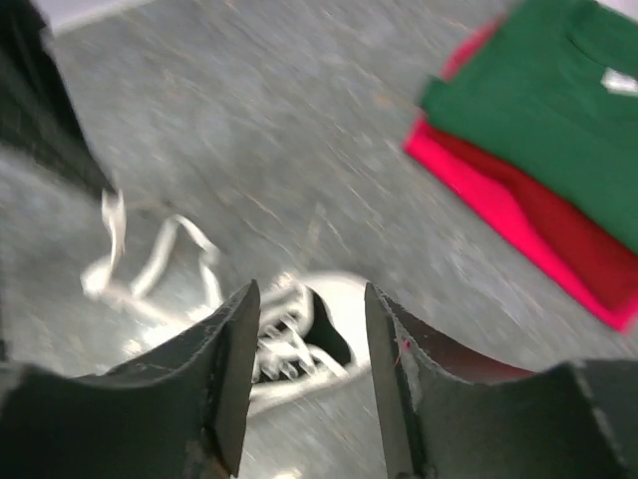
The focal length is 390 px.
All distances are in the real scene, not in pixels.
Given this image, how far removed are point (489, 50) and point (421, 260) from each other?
0.22 meters

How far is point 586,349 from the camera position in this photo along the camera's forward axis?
335 mm

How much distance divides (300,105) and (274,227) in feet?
0.47

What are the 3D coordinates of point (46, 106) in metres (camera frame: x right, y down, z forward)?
(-0.108, -0.054, 0.154)

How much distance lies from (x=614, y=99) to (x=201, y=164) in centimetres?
39.5

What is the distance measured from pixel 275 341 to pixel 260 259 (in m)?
0.10

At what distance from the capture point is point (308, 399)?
0.34 metres

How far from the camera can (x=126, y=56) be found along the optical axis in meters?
0.46

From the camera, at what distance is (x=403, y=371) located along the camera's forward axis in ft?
0.28

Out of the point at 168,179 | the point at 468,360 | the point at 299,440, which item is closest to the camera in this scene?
the point at 468,360

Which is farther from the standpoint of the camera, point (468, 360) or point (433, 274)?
point (433, 274)

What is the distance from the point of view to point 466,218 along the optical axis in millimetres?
376

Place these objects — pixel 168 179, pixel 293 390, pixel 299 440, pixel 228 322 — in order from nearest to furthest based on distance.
pixel 228 322 < pixel 293 390 < pixel 299 440 < pixel 168 179

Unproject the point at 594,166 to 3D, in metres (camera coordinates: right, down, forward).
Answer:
(0.232, -0.062, 0.323)

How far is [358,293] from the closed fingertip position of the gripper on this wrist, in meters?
0.18

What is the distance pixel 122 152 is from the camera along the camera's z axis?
42.4 centimetres

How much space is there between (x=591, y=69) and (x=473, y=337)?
274mm

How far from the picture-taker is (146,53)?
462 mm

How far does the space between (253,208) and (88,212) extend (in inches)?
6.97

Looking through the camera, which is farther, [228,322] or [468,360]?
[228,322]

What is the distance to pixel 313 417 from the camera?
33.5cm

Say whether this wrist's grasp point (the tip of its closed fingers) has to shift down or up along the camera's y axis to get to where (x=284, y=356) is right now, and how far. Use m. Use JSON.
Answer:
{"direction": "down", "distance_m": 0.069}

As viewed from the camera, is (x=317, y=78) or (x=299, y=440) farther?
(x=317, y=78)

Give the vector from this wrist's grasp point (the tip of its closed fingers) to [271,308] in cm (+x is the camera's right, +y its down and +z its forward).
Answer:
(-3.6, 3.6, 17.5)

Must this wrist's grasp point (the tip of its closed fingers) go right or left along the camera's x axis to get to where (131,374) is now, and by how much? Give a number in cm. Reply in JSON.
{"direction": "left", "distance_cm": 3.2}

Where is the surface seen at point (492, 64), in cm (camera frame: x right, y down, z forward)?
(16.8, -16.8, 36.9)

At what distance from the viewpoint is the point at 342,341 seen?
1.018ft
